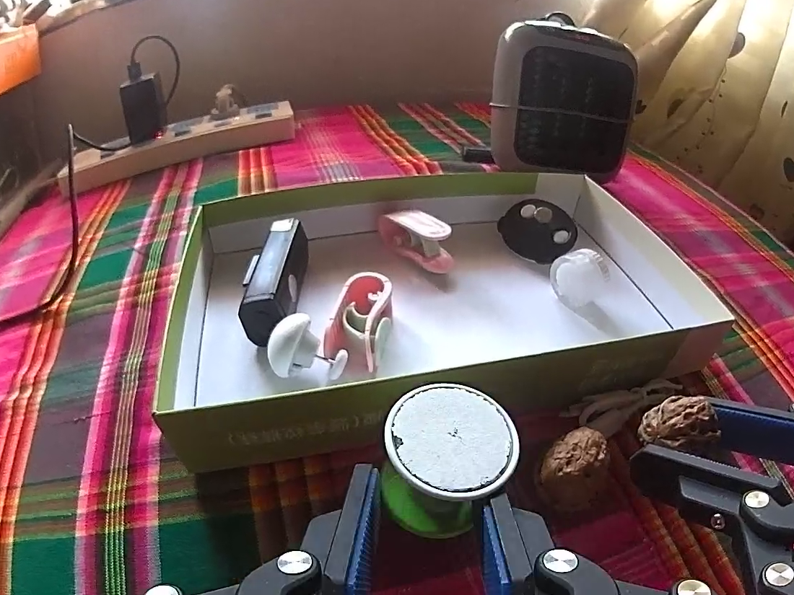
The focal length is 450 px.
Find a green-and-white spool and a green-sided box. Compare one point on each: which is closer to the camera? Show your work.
Green-and-white spool: pixel (450, 441), depth ≈ 10.7 cm
Green-sided box: pixel (489, 327), depth ≈ 20.5 cm
Compare the depths: 10.7 < 20.5
Closer: green-and-white spool
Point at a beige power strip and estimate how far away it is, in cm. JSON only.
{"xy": [261, 125], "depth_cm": 35.9}
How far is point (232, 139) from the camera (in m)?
0.357
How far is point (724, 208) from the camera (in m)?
0.369
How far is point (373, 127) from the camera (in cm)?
41.7
